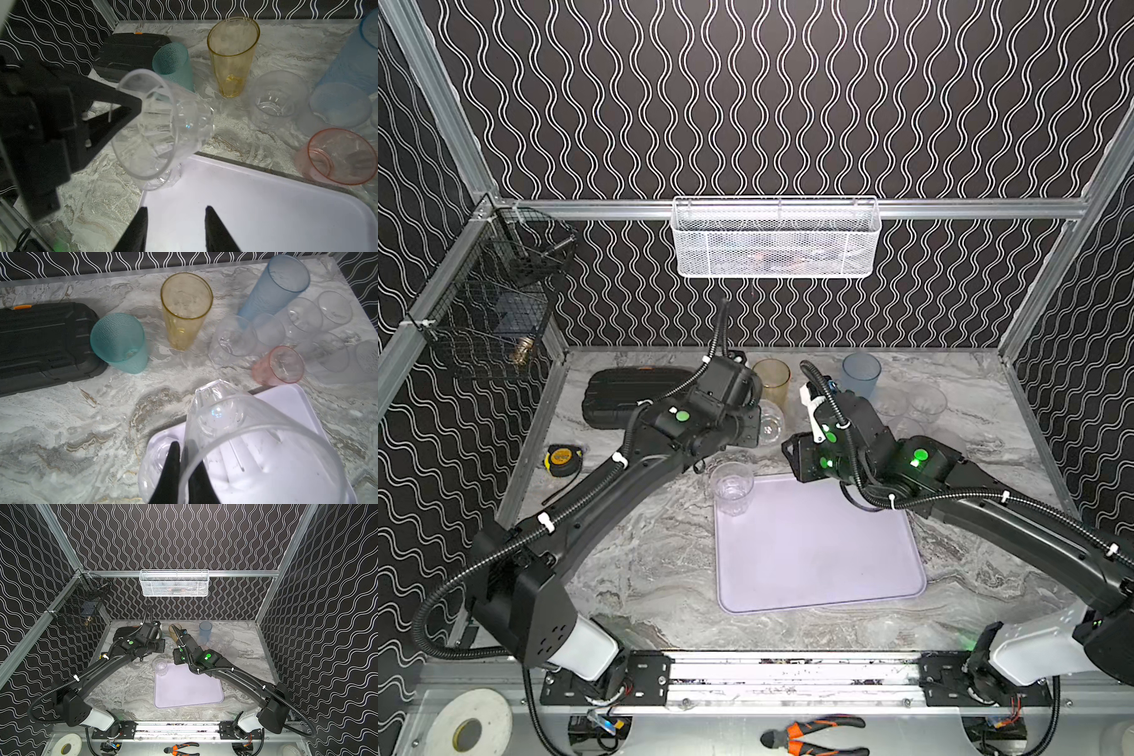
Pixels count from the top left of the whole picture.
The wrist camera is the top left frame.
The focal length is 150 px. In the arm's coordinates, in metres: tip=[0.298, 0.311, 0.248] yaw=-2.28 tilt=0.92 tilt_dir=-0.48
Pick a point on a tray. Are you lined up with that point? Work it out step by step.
Tray: at (271, 220)
Spot straight below the gripper: (210, 208)
Offset right in the image ~ 0.103 m
Offset up in the image ~ -0.016 m
Image right, in the arm's axes = (cos(yaw), sin(yaw)) = (cos(-2.28), sin(-2.28)) = (-0.651, -0.759)
Image up, in the arm's axes = (-sin(yaw), cos(yaw)) = (0.759, -0.651)
Move = offset right * image right + offset up * image up = 0.103 * (-0.651, -0.759) + (-0.016) * (0.759, -0.651) = (-0.079, -0.068) m
Goal = tip + move = (0.298, 0.311) + (-0.079, -0.068) = (0.219, 0.243) m
Distance to move = sqrt((-0.079)**2 + (-0.068)**2) = 0.104 m
Lined up (within 0.02 m)? 0.104 >= 0.02, so no
